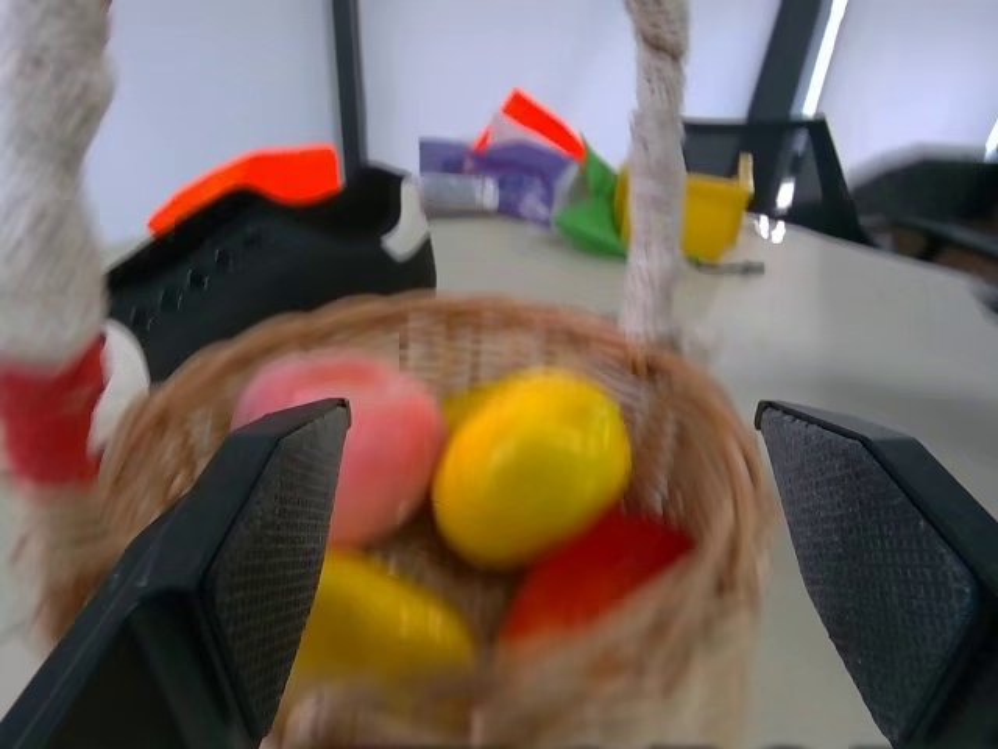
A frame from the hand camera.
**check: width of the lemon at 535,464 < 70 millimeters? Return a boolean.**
true

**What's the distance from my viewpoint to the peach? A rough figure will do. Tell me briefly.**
Roughly 209 millimeters.

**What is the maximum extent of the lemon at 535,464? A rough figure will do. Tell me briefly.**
Roughly 72 millimeters.

